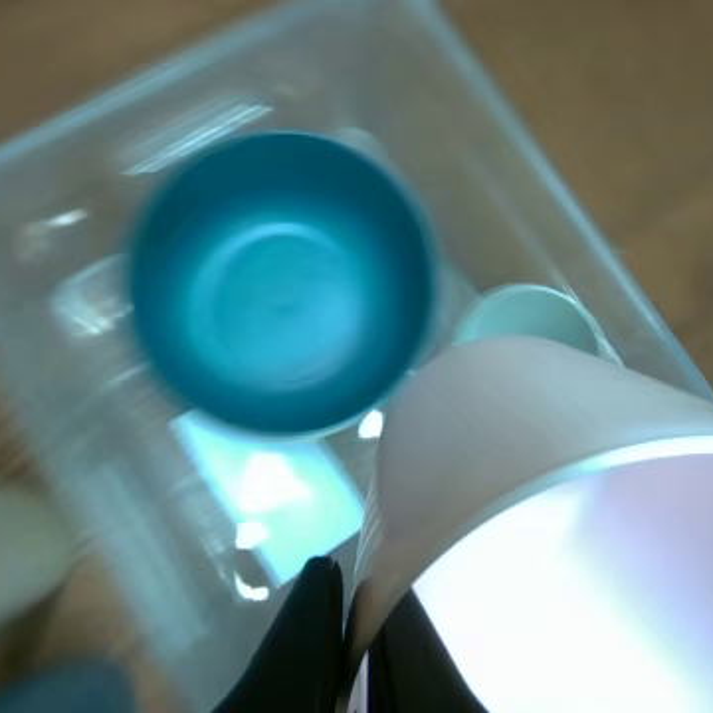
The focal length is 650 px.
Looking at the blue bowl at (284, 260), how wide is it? ~16.4 cm
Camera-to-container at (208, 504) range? ~40.3 cm
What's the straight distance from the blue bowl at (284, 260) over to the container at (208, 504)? ~16.0 cm
